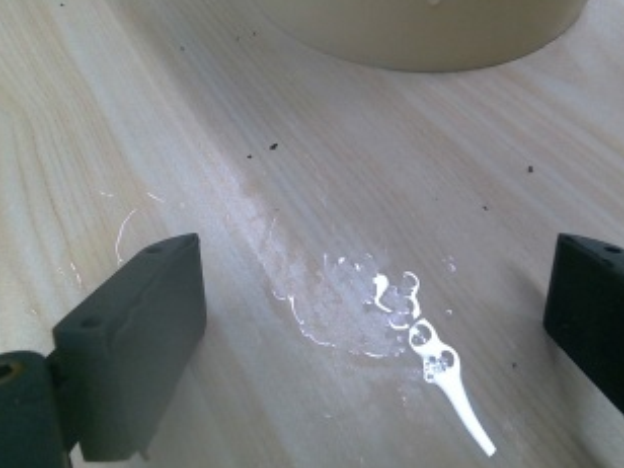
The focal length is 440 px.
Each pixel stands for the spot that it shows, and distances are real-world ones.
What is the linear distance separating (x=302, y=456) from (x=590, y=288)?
64mm

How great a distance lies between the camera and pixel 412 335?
10.0cm

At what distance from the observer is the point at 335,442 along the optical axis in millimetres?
90

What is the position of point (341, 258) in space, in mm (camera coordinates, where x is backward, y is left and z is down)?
(-111, -8, 6)

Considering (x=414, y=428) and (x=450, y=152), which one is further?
(x=450, y=152)

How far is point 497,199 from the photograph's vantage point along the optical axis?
116 mm

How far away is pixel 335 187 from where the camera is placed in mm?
121

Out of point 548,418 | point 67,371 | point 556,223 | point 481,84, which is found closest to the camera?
point 67,371

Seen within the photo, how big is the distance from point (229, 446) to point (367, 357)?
0.112 ft

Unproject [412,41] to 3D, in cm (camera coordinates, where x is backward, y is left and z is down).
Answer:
(-13.0, -3.0, -5.8)

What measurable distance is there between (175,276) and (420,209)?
66 millimetres

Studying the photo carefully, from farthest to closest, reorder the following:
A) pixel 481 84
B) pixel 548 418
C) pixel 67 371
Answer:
pixel 481 84 > pixel 548 418 > pixel 67 371

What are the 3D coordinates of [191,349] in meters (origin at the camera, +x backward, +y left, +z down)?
(-0.098, 0.026, 0.025)

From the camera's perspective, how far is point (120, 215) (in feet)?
0.40

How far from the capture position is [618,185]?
0.12 metres

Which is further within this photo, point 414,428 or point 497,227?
point 497,227

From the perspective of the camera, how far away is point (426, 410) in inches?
3.63

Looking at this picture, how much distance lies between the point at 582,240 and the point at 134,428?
82 mm

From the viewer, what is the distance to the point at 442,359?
9.7 centimetres

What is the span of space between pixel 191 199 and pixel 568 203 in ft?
0.33

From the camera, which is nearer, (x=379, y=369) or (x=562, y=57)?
(x=379, y=369)

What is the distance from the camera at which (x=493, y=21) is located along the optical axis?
0.410 feet

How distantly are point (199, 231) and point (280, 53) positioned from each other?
7.0 centimetres
